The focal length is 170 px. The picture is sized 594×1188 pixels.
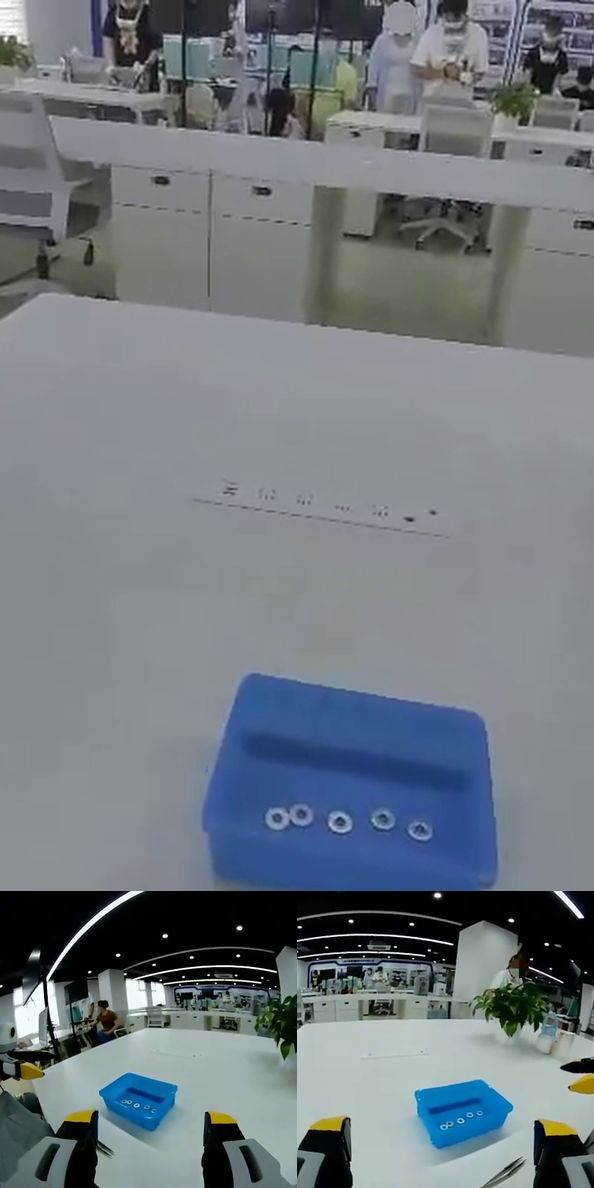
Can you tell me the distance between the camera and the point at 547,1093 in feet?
1.404

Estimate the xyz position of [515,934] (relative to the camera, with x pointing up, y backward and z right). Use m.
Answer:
(2.176, -2.848, 1.460)

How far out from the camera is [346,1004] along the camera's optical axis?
2267mm

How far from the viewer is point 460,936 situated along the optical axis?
3352 millimetres

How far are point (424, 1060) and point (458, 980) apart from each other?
3241mm

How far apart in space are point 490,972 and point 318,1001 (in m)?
3.025

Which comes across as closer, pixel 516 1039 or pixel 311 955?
pixel 516 1039

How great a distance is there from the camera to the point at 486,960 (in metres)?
2.842

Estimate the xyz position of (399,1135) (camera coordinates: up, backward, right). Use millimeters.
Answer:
(-179, -272, -84)

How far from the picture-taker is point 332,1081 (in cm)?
38.5

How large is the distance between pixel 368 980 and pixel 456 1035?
5031mm

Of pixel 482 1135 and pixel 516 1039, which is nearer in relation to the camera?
pixel 482 1135

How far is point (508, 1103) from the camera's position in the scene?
12.27 inches

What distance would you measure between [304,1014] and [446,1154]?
2928 millimetres

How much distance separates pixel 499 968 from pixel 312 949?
5944 millimetres

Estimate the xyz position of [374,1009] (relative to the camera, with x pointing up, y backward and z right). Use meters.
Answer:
(0.895, -4.693, -2.095)

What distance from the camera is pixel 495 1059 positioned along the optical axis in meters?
0.656

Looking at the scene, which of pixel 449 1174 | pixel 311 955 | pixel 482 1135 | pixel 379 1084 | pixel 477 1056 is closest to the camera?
pixel 449 1174

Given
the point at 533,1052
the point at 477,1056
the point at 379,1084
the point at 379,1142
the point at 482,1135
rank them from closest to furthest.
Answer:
the point at 379,1142 < the point at 482,1135 < the point at 379,1084 < the point at 477,1056 < the point at 533,1052

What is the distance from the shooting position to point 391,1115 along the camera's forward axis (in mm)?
319

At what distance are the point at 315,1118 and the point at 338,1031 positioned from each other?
0.663 meters

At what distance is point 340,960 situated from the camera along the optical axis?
4379 millimetres
